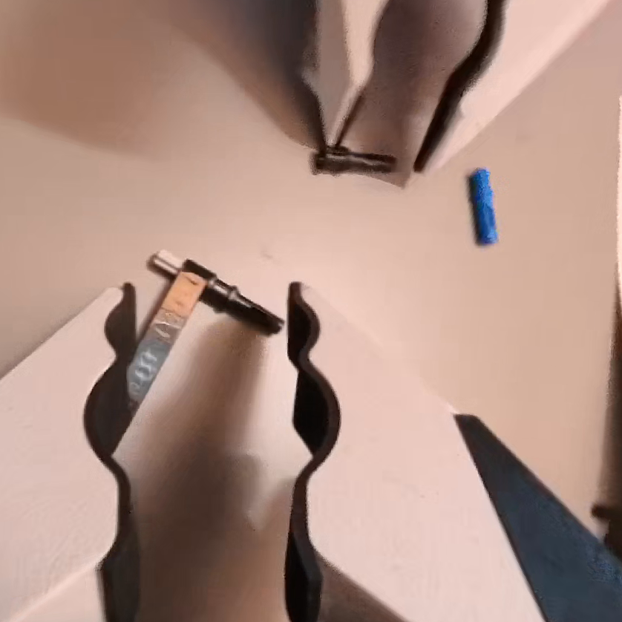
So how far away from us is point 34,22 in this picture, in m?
0.160 metres
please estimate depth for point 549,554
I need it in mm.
76 millimetres
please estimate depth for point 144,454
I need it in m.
0.147 metres
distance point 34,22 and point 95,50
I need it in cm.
1.8 centimetres
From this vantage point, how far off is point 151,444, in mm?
148 millimetres
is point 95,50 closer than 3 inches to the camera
no
